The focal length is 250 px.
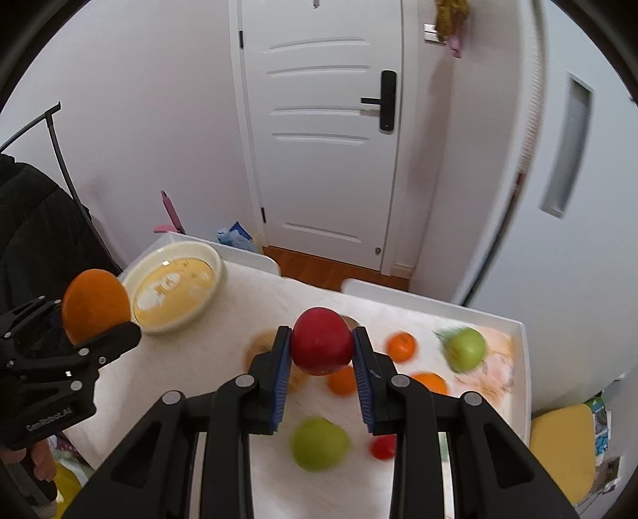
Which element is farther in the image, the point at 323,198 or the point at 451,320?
the point at 323,198

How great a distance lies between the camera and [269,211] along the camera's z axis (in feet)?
4.730

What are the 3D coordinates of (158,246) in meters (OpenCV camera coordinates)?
(-0.324, -0.052, 0.411)

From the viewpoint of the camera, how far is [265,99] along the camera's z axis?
955 millimetres

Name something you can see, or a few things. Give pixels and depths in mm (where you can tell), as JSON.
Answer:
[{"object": "yellow seat", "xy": [565, 451]}, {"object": "bowl", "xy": [203, 259], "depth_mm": 402}, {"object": "small red fruit", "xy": [382, 446], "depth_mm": 183}, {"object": "red apple", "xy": [320, 339], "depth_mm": 107}]

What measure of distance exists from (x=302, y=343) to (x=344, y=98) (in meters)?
1.084

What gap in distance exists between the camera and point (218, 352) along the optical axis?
0.286 metres

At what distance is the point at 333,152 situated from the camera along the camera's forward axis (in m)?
1.051

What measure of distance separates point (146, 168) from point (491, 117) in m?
1.025

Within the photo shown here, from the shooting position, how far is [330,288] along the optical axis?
1.356 m

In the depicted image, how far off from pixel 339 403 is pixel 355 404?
18 mm

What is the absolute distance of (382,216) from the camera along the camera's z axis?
1.188 meters

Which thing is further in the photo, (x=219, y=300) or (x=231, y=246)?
(x=231, y=246)

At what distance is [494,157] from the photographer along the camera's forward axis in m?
0.248

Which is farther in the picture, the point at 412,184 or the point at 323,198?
the point at 323,198

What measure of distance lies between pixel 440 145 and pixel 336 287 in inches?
35.81

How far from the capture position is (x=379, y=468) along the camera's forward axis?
182 millimetres

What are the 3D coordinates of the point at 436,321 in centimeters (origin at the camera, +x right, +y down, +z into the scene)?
(16.0, 6.6, 30.4)
